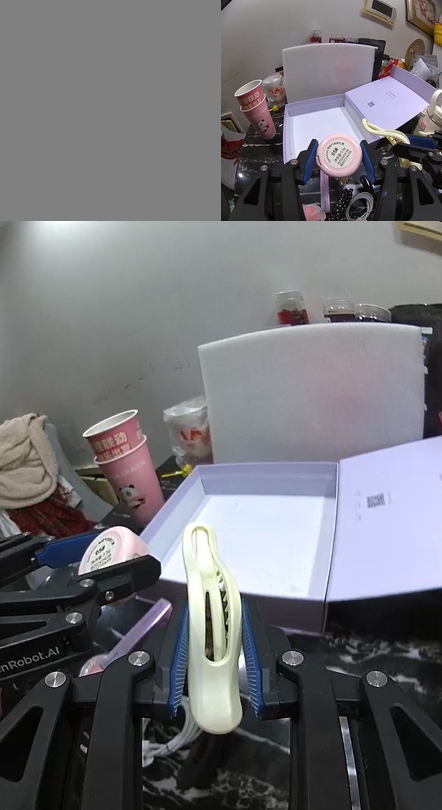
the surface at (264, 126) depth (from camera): 255 mm
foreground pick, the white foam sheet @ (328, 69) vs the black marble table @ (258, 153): the black marble table
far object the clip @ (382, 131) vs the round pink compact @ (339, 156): the clip
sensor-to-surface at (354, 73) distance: 364 mm
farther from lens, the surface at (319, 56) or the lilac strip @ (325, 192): the surface at (319, 56)
